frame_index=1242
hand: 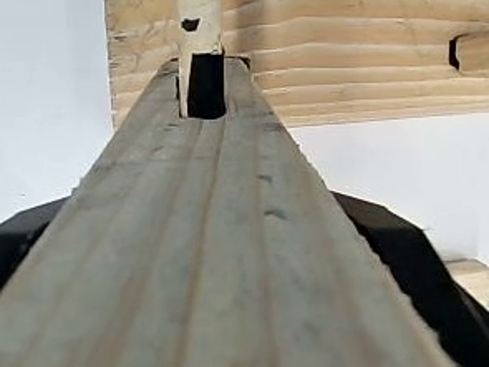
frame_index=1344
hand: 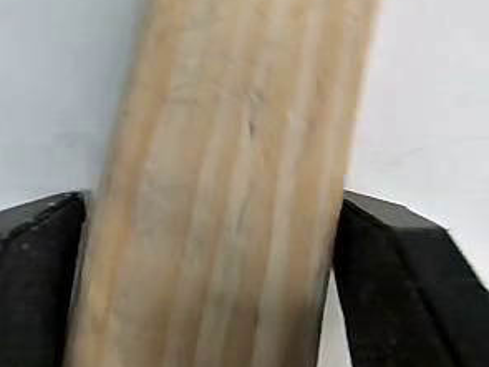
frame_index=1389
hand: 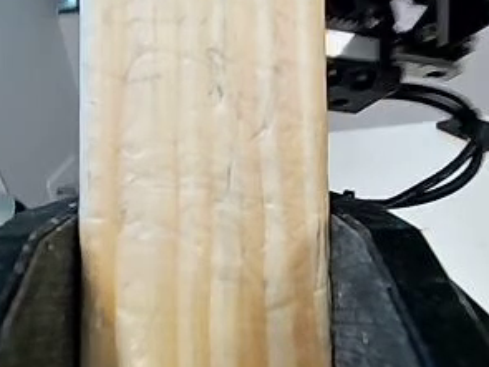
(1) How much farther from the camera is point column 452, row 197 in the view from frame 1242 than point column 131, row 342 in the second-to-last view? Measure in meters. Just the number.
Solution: 0.207
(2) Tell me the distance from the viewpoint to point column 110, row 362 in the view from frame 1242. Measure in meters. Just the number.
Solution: 0.052
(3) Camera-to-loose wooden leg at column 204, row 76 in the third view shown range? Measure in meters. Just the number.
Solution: 0.082
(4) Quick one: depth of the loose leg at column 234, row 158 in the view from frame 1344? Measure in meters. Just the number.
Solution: 0.086
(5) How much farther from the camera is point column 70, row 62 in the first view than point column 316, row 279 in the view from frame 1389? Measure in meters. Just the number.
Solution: 0.189
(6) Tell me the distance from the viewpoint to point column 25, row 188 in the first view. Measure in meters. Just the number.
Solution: 0.261
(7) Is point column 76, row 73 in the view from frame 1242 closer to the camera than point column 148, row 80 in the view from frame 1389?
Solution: No.
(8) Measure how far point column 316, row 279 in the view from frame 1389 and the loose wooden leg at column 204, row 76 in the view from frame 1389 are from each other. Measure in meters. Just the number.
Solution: 0.037
